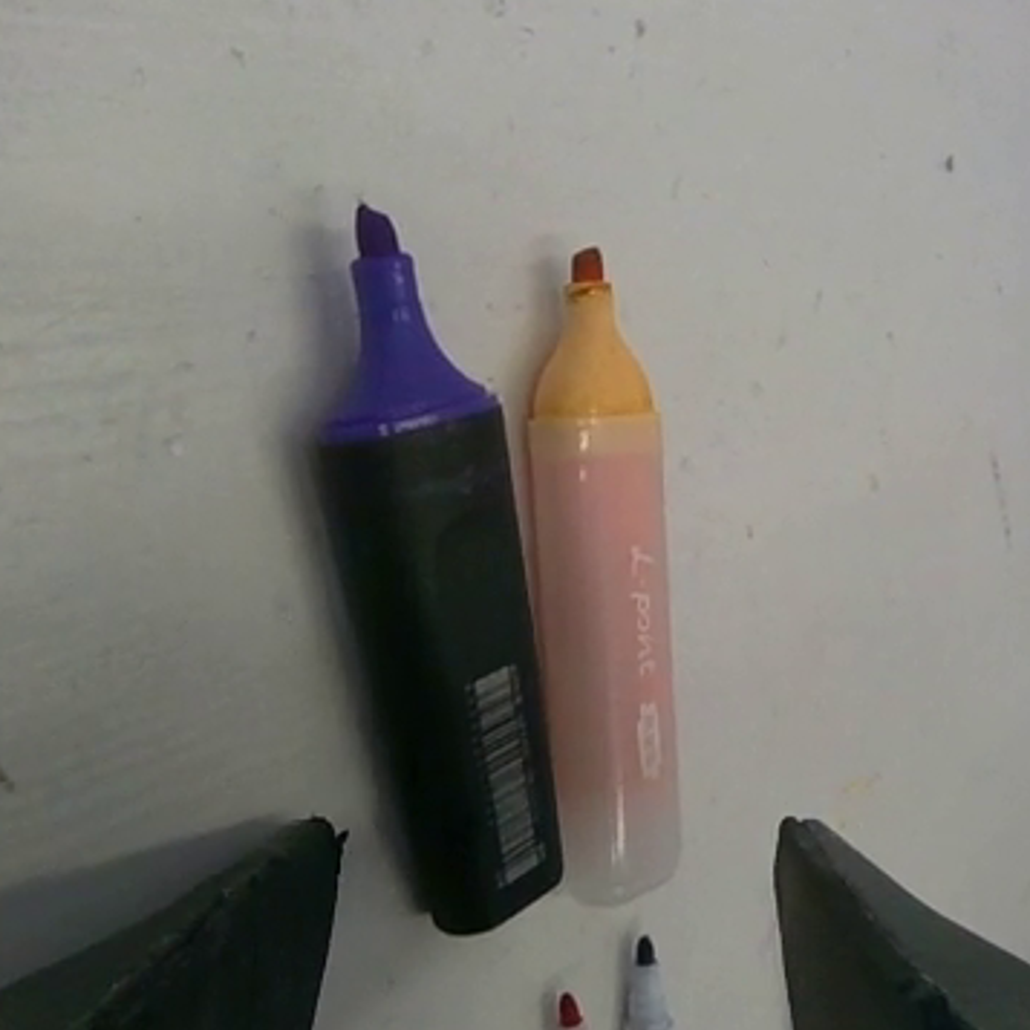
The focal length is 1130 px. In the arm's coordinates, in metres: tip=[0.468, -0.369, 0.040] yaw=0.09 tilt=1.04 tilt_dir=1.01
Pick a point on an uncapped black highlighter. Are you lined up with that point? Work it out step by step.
Uncapped black highlighter: at (437, 676)
Going straight down, the gripper lands at: (484, 819)
Offset right in the image ≈ -0.009 m
Offset up in the image ≈ 0.022 m
Image right, in the arm's axes = (cos(yaw), sin(yaw)) = (cos(0.09), sin(0.09)) = (0.996, 0.090)
Image up, in the arm's axes = (-sin(yaw), cos(yaw)) = (-0.090, 0.996)
Move = offset right × image right + offset up × image up = -0.009 × (0.996, 0.090) + 0.022 × (-0.090, 0.996) = (-0.011, 0.021) m
Goal = tip + move = (0.468, -0.369) + (-0.011, 0.021) = (0.457, -0.348) m
Length of the move = √((-0.011)² + 0.021²) = 0.024 m
Lined up (within 0.02 m)? 0.024 ≥ 0.02, so no
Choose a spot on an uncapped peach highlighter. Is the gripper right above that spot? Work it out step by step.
Uncapped peach highlighter: at (610, 647)
Going straight down, the gripper lands at: (484, 819)
Offset right in the image ≈ 0.026 m
Offset up in the image ≈ 0.023 m
Image right, in the arm's axes = (cos(yaw), sin(yaw)) = (cos(0.09), sin(0.09)) = (0.996, 0.090)
Image up, in the arm's axes = (-sin(yaw), cos(yaw)) = (-0.090, 0.996)
Move = offset right × image right + offset up × image up = 0.026 × (0.996, 0.090) + 0.023 × (-0.090, 0.996) = (0.024, 0.025) m
Goal = tip + move = (0.468, -0.369) + (0.024, 0.025) = (0.492, -0.344) m
Length of the move = √(0.024² + 0.025²) = 0.035 m
Lined up (within 0.02 m)? 0.035 ≥ 0.02, so no
